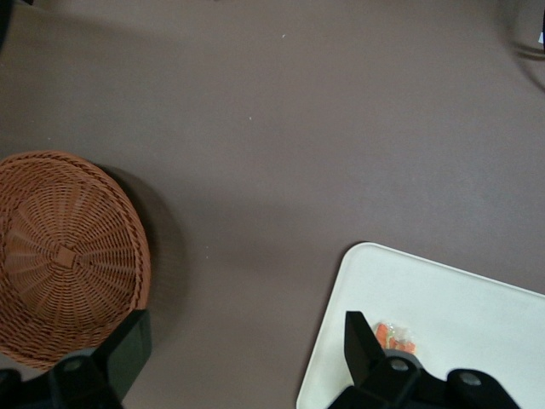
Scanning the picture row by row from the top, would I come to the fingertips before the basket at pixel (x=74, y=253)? No.
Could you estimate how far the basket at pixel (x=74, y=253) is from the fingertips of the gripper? About 403 mm straight-line.
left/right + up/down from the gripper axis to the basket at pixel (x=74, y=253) Move the gripper 269 mm to the left and 60 mm down.
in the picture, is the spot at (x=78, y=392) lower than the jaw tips Yes.
